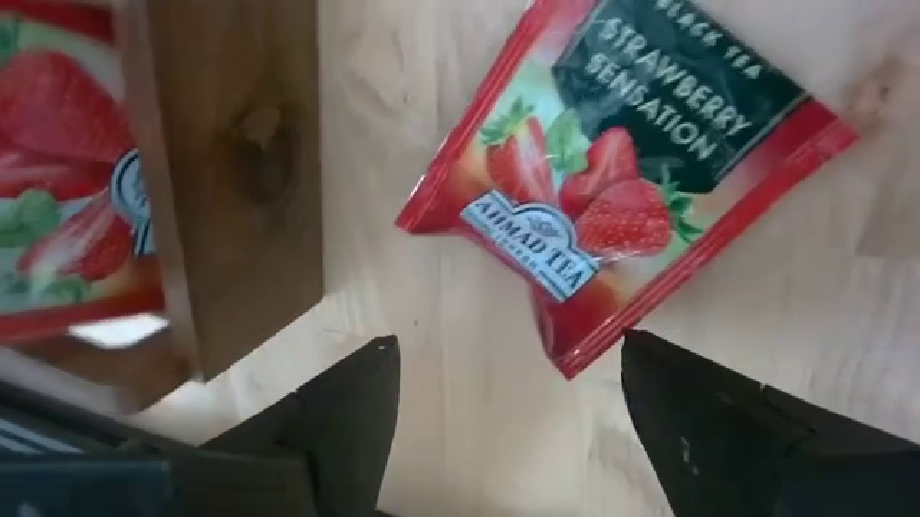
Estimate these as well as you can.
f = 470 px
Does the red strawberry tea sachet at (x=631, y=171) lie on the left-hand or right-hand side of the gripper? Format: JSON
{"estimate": "right"}
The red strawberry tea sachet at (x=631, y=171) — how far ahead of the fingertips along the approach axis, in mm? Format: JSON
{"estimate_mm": 6}
